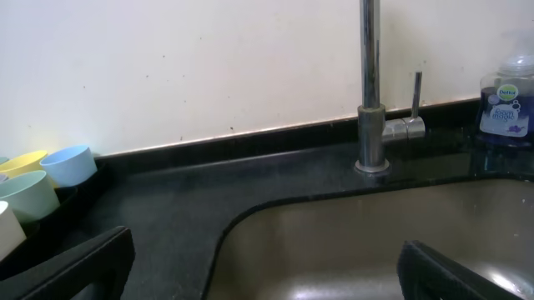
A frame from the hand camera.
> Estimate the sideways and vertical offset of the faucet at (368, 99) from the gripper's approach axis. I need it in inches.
Right by 5.1 in / down by 1.4 in.
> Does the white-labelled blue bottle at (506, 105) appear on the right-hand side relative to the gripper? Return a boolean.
True
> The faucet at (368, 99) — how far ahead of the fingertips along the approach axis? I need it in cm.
28.2 cm.
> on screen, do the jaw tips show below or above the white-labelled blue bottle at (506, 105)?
Below.
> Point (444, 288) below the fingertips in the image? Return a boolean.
True.
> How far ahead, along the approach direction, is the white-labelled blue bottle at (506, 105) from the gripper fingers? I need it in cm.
29.6 cm.
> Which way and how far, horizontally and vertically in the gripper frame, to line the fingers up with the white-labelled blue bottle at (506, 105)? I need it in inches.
Right by 12.9 in / down by 1.9 in.
